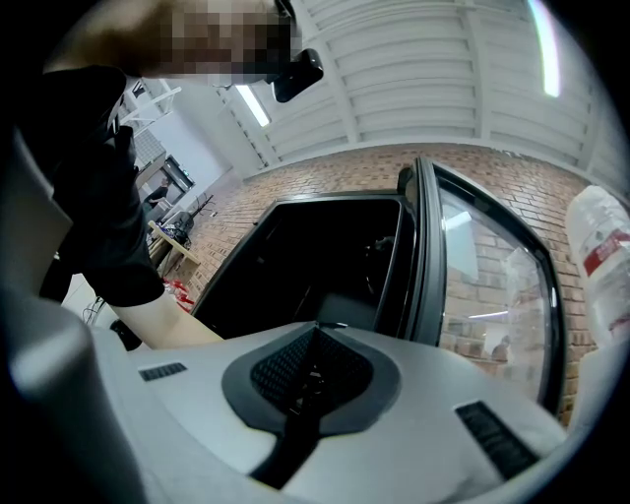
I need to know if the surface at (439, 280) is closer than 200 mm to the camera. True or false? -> True.
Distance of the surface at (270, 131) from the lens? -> 1937 mm.
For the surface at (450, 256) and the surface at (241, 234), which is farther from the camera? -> The surface at (241, 234).
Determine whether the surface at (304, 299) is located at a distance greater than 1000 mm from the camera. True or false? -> False.
